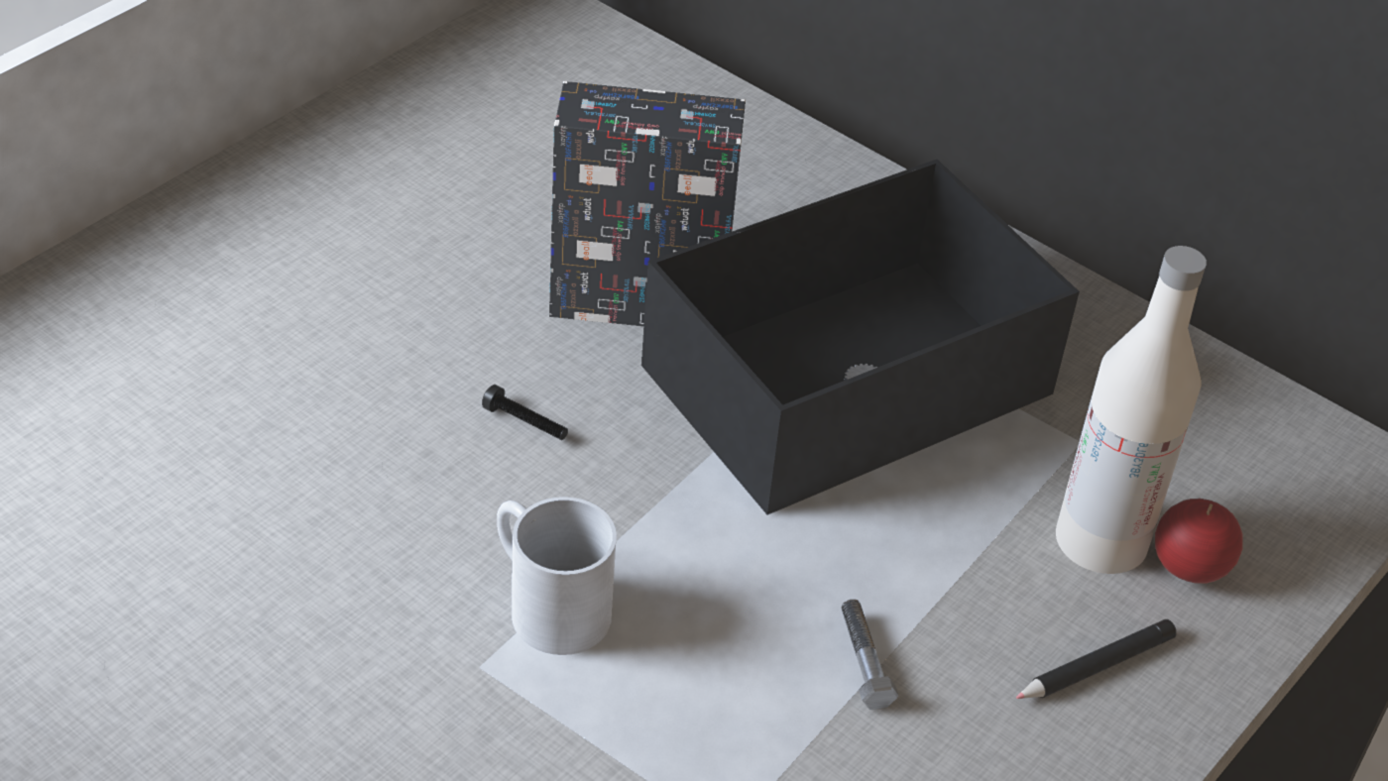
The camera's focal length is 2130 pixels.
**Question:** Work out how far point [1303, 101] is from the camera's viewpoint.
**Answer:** 1.9 metres

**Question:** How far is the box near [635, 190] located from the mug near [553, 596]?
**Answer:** 0.4 metres

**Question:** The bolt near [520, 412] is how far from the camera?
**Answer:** 1.8 metres

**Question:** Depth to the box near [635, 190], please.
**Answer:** 1.8 metres

